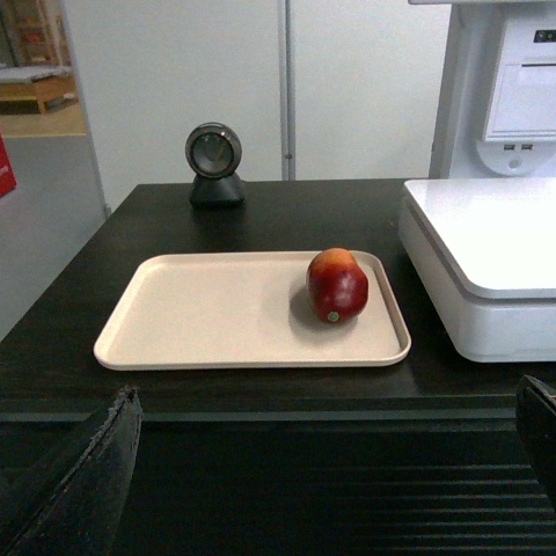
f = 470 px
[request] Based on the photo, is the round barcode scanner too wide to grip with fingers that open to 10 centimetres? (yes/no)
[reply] no
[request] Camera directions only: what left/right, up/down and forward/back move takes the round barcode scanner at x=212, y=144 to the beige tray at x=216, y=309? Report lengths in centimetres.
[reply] right: 3.9, then down: 25.4, then back: 23.0
